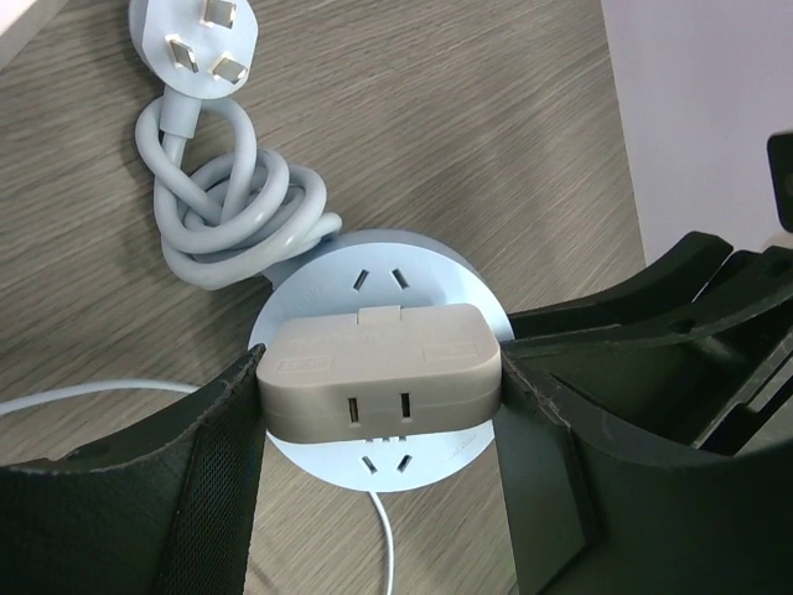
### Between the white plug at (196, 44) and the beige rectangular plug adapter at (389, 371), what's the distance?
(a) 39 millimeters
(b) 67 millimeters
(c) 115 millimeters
(c)

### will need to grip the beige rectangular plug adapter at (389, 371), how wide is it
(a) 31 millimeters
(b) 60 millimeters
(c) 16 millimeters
(b)

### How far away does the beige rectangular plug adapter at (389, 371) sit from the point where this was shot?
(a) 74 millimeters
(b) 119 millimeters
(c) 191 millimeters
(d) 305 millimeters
(b)

